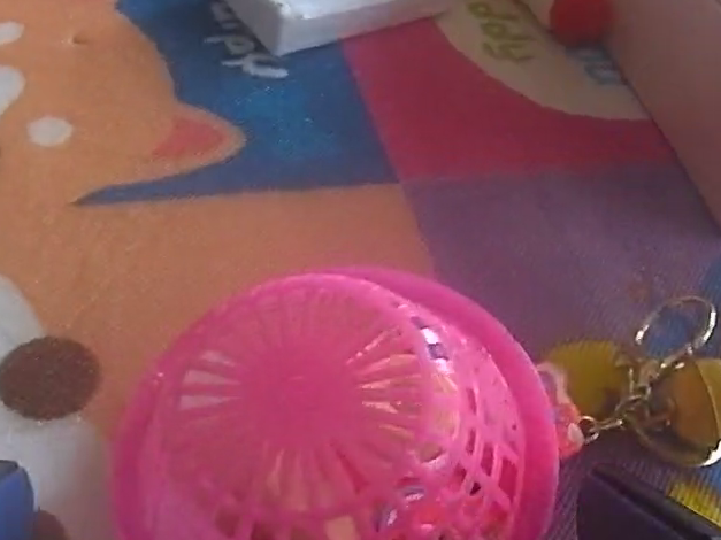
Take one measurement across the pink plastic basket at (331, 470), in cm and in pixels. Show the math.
True size ~ 6.8 cm
Edges: (115, 455), (550, 507)
Size in the image = sqrt((550 - 115)**2 + (507 - 455)**2) = 438 px
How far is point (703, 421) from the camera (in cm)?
15.8
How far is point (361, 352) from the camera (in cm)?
11.9
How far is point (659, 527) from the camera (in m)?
0.105
